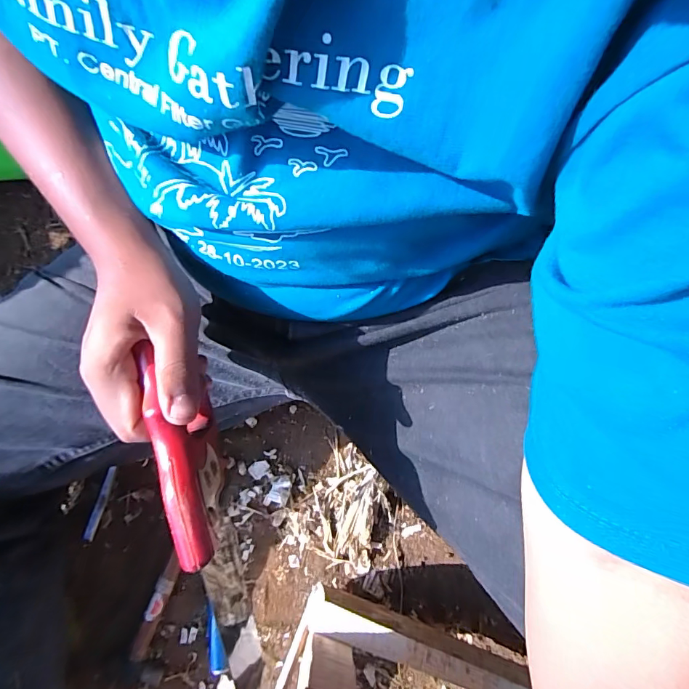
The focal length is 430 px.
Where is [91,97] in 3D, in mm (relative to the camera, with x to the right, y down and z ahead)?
(-127, -124, 219)

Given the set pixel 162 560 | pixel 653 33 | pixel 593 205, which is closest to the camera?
pixel 653 33

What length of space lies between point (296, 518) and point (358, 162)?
0.426m

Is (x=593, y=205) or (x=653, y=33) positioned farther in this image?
(x=593, y=205)

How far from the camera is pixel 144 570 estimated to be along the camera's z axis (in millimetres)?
495

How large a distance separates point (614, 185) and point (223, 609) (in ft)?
1.775

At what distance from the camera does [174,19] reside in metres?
0.174

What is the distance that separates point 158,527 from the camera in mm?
508

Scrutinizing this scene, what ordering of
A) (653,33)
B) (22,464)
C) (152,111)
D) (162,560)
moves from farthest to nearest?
(162,560)
(22,464)
(152,111)
(653,33)

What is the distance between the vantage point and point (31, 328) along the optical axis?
1.193 ft

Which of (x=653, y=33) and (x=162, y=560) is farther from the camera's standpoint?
(x=162, y=560)

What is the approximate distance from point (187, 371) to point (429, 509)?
205 millimetres

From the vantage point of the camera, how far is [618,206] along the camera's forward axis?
12.1 centimetres

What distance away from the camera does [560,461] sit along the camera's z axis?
16.3 cm

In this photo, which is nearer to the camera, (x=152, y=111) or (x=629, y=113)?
(x=629, y=113)

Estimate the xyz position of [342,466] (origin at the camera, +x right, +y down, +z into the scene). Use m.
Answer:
(-0.002, 0.150, 0.531)

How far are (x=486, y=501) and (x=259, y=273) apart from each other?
8.37 inches

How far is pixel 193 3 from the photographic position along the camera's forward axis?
0.533ft

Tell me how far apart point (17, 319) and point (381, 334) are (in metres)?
0.309

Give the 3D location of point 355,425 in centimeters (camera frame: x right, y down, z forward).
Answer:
(0.9, 6.8, 36.4)

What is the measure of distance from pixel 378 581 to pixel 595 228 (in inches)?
19.23

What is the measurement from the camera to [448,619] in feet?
1.640

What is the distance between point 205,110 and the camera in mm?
183
